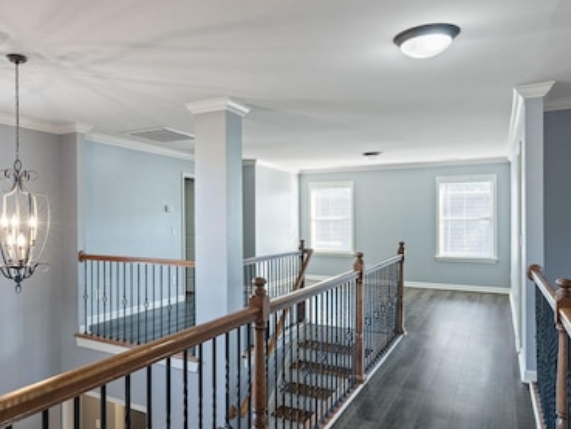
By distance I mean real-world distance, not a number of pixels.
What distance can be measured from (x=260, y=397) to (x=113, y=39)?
221cm

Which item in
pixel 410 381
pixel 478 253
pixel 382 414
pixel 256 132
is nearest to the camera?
pixel 382 414

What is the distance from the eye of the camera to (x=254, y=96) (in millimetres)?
4119

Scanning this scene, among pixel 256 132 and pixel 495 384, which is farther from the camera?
pixel 256 132

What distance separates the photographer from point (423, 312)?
22.6 feet

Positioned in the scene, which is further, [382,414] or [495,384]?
[495,384]

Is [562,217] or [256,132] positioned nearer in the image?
[562,217]

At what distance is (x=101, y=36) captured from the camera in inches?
104

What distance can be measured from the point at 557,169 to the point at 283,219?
5432mm

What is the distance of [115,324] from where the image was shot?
5.40m

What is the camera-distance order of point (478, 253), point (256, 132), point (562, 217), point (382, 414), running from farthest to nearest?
point (478, 253)
point (256, 132)
point (562, 217)
point (382, 414)

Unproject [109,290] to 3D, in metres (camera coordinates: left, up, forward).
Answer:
(2.19, -0.94, 5.47)

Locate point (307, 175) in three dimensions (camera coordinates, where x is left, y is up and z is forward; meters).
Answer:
(-0.40, 0.82, 10.18)

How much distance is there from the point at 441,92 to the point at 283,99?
133 cm

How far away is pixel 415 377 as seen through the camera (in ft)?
13.3

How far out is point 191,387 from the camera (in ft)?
15.1

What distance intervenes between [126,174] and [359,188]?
513 cm

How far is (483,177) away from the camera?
28.9 feet

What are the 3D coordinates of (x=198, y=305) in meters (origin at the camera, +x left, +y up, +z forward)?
(0.81, -0.85, 4.20)

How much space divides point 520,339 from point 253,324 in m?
3.42

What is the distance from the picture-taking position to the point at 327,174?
10.0 m

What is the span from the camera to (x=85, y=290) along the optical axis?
5.10m

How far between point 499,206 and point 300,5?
7276 millimetres
